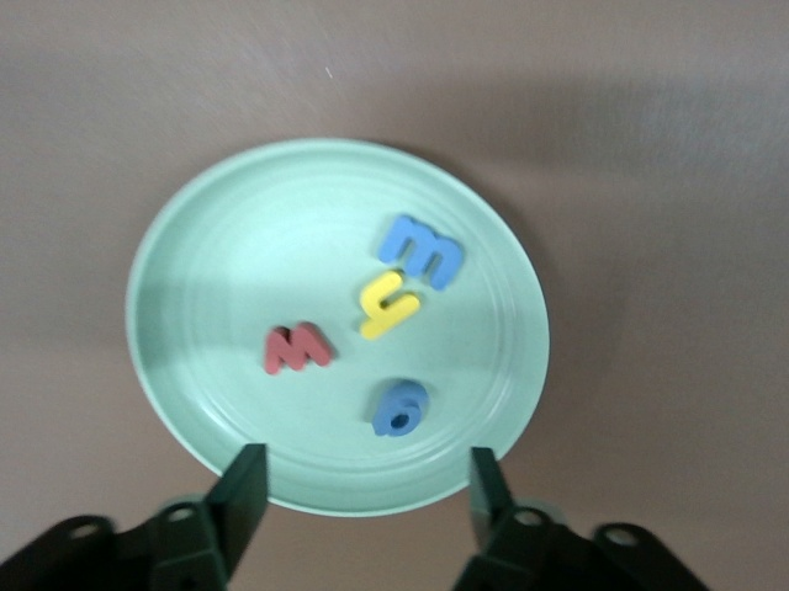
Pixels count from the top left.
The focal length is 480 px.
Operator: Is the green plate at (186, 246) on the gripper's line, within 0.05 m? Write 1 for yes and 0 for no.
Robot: 0
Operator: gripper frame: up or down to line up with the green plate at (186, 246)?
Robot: up
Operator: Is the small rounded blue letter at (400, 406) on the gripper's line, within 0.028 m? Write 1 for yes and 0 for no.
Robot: 1
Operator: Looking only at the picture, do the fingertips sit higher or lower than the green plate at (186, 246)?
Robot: lower
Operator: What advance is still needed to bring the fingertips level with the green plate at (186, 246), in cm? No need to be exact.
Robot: 7 cm
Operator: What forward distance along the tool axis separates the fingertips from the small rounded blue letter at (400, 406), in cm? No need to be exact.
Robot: 9 cm
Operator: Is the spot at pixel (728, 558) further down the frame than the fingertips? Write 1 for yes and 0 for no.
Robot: 1
